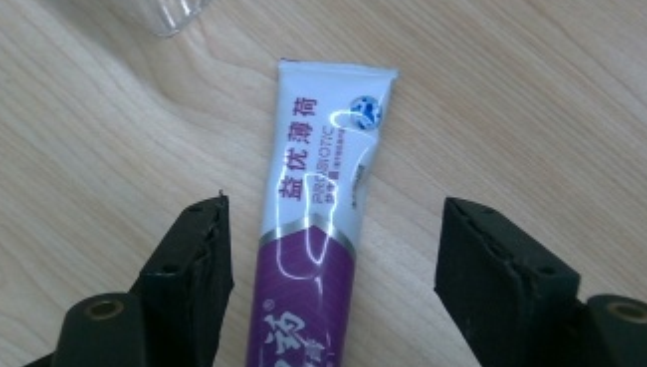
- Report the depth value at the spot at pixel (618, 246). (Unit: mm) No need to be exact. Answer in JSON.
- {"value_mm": 174}
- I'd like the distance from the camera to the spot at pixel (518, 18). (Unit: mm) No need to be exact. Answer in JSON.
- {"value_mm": 189}
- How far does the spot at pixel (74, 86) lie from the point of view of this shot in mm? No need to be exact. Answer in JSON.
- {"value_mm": 168}
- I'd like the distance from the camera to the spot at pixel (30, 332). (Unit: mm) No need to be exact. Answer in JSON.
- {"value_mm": 150}
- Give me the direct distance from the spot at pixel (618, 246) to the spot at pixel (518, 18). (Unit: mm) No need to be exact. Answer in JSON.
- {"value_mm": 100}
